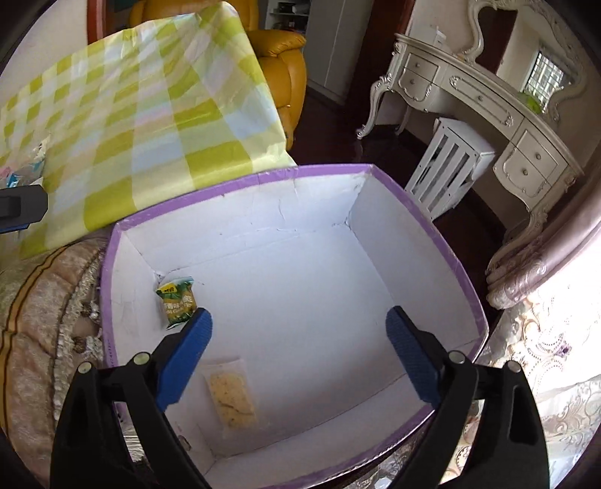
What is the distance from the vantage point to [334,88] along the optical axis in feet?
5.339

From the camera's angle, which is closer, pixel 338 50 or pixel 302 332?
pixel 302 332

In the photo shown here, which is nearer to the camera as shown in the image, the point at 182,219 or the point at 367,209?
the point at 182,219

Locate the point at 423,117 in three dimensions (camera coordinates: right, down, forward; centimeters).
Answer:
(90.2, -94.6, 130.6)

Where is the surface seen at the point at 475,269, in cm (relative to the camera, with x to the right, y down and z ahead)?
(93.2, 11.1, 96.2)

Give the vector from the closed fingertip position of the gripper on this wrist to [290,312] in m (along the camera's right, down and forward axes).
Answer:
(-0.011, 0.039, 0.138)

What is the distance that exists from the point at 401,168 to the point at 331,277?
1.304 meters

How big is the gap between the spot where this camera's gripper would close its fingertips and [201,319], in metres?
0.056

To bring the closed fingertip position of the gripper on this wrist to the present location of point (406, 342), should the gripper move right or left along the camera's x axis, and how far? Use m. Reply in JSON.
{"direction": "right", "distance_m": 0.044}

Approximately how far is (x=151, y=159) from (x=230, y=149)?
81 mm

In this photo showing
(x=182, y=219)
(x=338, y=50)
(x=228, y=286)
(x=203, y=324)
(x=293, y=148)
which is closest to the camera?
(x=203, y=324)

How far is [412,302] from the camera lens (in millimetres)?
268

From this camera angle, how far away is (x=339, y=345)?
253 millimetres

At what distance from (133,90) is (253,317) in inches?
17.96

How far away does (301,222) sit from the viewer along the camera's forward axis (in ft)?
1.018

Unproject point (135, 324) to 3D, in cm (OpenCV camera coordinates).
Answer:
(-15.2, 7.0, 16.7)

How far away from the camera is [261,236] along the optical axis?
299 millimetres

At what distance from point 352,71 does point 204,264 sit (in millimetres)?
1856

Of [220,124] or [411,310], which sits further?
[411,310]

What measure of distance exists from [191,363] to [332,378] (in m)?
0.197

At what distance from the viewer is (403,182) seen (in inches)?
48.49

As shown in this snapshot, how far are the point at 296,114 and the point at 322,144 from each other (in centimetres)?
31.7

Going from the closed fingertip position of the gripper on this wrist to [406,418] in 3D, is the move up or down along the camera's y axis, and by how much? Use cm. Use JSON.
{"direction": "down", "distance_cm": 10.0}

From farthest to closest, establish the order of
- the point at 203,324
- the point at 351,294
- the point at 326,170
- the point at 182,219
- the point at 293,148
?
the point at 293,148, the point at 351,294, the point at 326,170, the point at 182,219, the point at 203,324

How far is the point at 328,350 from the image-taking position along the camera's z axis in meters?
0.248

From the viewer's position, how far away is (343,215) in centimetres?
33.4

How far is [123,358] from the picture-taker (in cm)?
12.4
